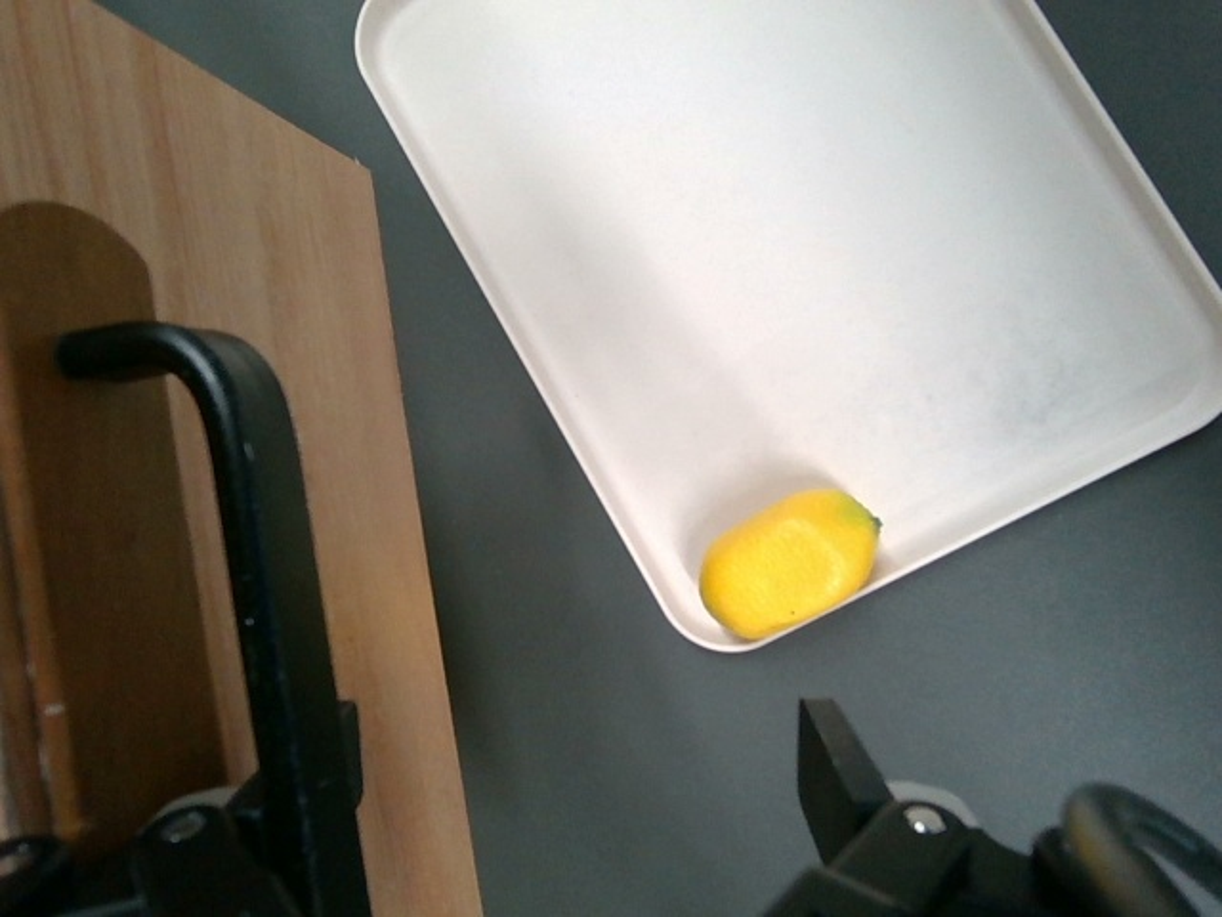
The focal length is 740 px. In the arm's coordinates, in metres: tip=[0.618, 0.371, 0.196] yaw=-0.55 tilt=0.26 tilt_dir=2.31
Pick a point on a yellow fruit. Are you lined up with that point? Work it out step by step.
Yellow fruit: pixel (787, 564)
Going straight down, the gripper lands at: (702, 553)
Gap right in the image ≈ 0.038 m
Gap up in the image ≈ -0.001 m
Image right, in the arm's axes = (cos(yaw), sin(yaw)) = (cos(-0.55), sin(-0.55)) = (0.853, -0.523)
Image up, in the arm's axes = (-sin(yaw), cos(yaw)) = (0.523, 0.853)
Move = gap right * image right + gap up * image up = 0.038 * (0.853, -0.523) + (-0.001) * (0.523, 0.853) = (0.032, -0.021) m
Target = tip + move = (0.618, 0.371) + (0.032, -0.021) = (0.650, 0.350) m
Length of the move = sqrt(0.032^2 + (-0.021)^2) = 0.038 m
Lined up (within 0.02 m)? 0.038 >= 0.02, so no
